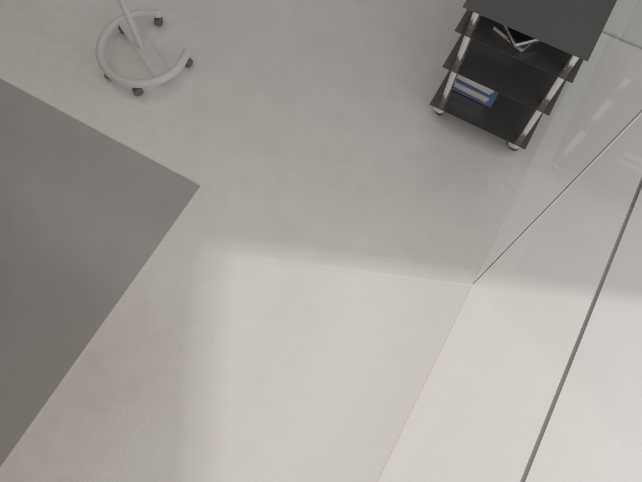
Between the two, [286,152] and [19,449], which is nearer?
[19,449]

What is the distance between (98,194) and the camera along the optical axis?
298 cm

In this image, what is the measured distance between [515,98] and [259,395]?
1883 mm

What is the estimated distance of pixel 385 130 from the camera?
315 centimetres

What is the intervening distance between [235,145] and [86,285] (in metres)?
1.08

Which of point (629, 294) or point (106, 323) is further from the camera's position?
point (106, 323)

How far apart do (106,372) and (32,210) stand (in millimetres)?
979

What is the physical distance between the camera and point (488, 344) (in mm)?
1698

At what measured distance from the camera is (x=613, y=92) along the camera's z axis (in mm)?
1841

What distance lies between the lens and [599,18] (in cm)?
237

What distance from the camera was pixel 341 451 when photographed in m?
2.55

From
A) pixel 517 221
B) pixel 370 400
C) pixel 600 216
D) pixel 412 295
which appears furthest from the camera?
pixel 412 295

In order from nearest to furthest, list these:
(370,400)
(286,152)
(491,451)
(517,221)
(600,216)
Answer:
(491,451), (600,216), (517,221), (370,400), (286,152)

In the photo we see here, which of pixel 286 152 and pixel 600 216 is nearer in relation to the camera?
pixel 600 216

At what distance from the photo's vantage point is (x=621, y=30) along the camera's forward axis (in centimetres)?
237

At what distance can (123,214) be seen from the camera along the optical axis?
2944 millimetres

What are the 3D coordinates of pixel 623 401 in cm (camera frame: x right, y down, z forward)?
(39, 21, 72)

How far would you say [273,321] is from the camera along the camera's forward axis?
2760 mm

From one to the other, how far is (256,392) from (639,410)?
7.06ft

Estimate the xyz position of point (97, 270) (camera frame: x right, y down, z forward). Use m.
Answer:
(-1.14, 0.15, 2.83)

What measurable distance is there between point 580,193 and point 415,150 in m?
1.61

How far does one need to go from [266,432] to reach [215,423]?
24 centimetres

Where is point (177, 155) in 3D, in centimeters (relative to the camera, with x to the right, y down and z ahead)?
(-79, -47, 308)
